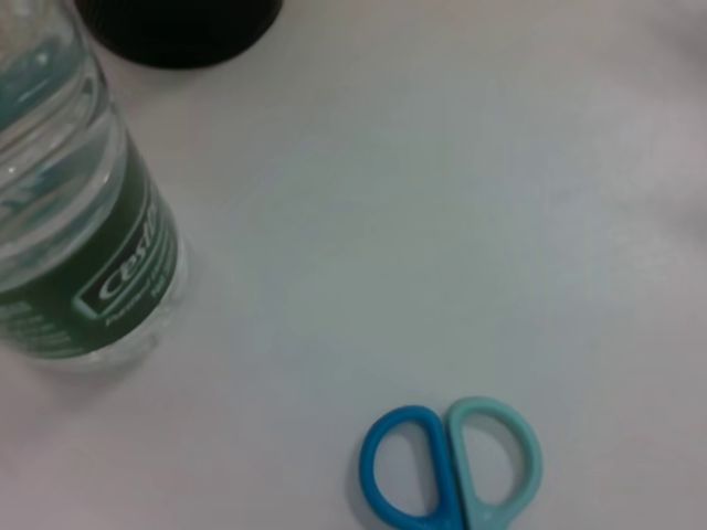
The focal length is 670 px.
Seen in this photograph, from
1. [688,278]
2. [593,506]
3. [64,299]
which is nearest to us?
[64,299]

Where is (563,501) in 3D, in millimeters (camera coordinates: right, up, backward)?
(65, -69, -201)

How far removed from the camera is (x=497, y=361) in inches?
8.45

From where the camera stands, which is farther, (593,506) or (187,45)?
(187,45)

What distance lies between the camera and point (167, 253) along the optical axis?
0.602ft

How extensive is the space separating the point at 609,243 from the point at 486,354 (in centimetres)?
5.9

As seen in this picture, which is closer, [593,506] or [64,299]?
[64,299]

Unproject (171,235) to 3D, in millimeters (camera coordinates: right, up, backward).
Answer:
(-49, 9, -188)

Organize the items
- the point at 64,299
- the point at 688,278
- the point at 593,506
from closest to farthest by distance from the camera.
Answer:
the point at 64,299, the point at 593,506, the point at 688,278

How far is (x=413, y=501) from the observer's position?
0.20m

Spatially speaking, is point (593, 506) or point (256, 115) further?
point (256, 115)

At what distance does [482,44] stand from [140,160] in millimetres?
152

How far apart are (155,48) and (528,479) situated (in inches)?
7.44

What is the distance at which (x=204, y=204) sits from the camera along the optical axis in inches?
9.09

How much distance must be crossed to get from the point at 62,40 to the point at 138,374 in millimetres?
118

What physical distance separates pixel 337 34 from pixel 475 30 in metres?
0.05

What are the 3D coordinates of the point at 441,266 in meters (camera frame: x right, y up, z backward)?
(0.032, 0.001, -0.225)

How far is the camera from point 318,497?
0.654ft

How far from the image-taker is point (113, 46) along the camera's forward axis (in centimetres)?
24.7

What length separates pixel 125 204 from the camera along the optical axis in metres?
0.15

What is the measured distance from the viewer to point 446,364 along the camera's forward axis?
21.4cm

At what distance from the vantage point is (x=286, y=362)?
0.21 meters

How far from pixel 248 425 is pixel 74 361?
0.05 metres
